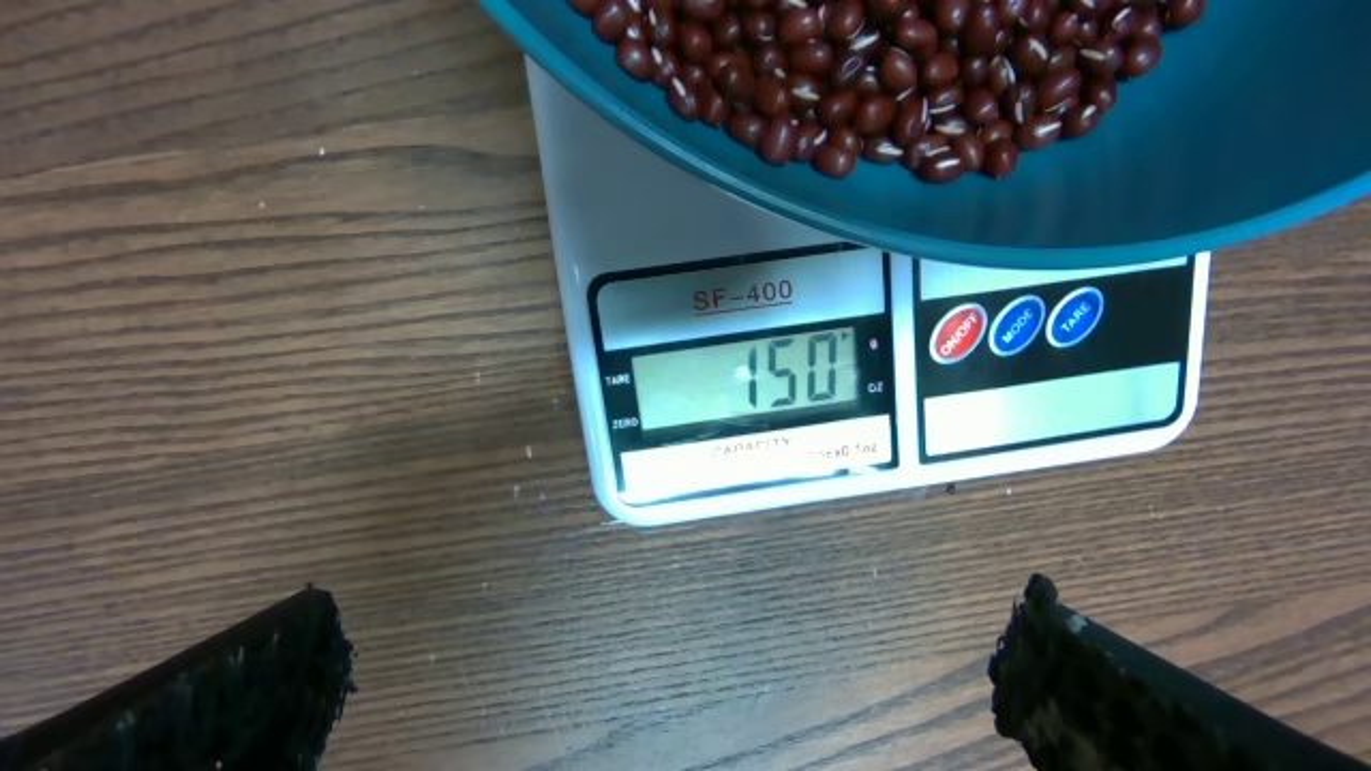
Operator: What is the real-world size of the display at its longest? No need to be exact.
Robot: It comes to about 5 cm.
Operator: The display — how wide is it in reality? No need to be exact.
Robot: 2 cm
Operator: Depth reading at the display? No need to be exact.
Robot: The display sits about 16 cm away.
Operator: Who's closer to the camera, the scale or the blue scoop?
Robot: It looks like the blue scoop is nearer.
